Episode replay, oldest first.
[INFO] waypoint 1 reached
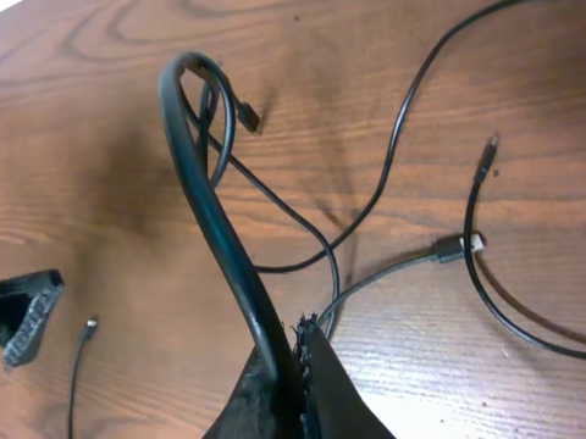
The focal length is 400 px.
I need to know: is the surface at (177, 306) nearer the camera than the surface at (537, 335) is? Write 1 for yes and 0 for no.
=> 0
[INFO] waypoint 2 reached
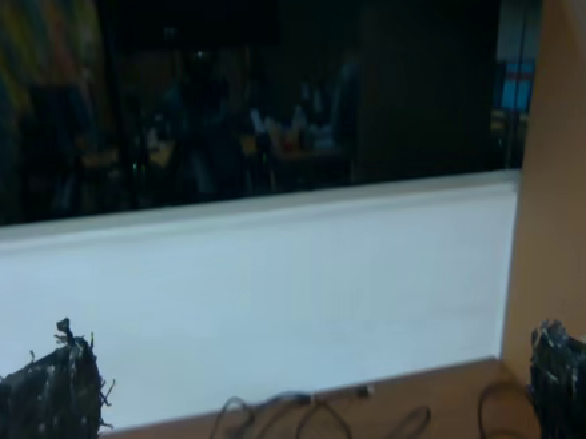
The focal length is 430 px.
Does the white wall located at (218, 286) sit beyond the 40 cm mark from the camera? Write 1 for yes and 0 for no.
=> 1
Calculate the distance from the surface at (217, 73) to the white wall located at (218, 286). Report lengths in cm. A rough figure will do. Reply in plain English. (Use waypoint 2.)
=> About 90 cm apart.
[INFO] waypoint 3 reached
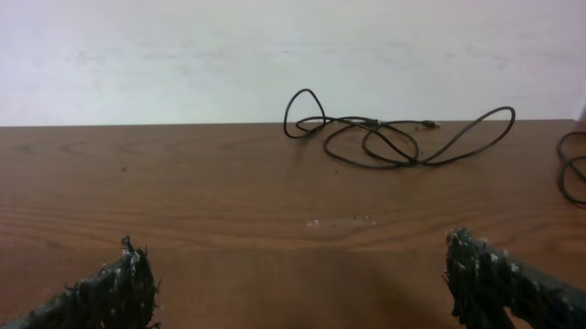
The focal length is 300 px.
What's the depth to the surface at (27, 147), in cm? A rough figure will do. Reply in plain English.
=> I'd say 56 cm.
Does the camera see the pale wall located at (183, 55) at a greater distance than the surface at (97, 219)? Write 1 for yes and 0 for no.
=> 1
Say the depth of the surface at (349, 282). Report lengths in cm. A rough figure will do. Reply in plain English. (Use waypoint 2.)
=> 74 cm from the camera.
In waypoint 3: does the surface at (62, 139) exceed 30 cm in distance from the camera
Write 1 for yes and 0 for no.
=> 1
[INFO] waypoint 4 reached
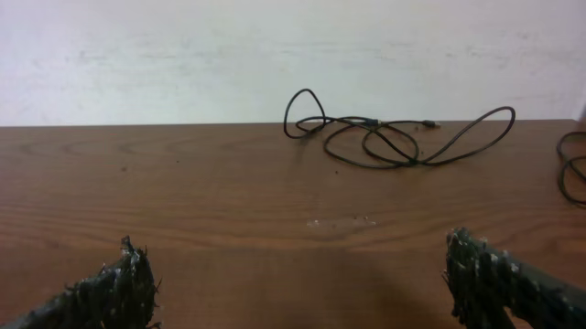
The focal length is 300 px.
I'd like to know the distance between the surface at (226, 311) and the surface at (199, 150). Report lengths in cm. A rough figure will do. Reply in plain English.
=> That's roughly 32 cm.
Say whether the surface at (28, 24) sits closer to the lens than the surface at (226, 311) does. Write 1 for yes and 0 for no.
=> 0
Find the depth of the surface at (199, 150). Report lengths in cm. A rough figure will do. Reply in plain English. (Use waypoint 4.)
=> Close to 52 cm.
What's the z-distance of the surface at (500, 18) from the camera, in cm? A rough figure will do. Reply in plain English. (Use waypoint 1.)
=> About 27 cm.
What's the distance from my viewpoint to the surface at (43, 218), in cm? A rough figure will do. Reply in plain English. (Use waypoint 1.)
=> It's roughly 48 cm from the lens.
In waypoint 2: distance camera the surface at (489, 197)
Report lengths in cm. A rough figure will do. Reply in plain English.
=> 74 cm, roughly.
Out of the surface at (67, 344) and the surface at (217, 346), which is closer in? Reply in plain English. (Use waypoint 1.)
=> The surface at (217, 346) is in front.
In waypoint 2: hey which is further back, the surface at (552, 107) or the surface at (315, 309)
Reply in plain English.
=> The surface at (315, 309) is farther.
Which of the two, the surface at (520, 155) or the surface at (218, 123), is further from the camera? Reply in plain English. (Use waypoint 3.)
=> The surface at (218, 123), it's more distant.
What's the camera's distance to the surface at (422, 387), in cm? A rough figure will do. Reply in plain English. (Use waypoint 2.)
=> It's roughly 80 cm from the lens.
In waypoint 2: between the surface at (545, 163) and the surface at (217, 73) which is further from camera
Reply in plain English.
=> It would be the surface at (217, 73).
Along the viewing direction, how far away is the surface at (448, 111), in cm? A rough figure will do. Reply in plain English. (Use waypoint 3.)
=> Maybe 58 cm.
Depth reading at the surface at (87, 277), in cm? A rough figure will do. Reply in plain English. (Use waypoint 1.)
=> That's 44 cm.
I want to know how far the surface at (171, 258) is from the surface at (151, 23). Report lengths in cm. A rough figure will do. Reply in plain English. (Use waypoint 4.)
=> Approximately 43 cm.
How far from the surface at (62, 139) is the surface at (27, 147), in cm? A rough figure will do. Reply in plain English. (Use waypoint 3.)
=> Close to 5 cm.
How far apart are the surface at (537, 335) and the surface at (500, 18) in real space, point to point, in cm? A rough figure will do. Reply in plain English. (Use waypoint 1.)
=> That's roughly 21 cm.
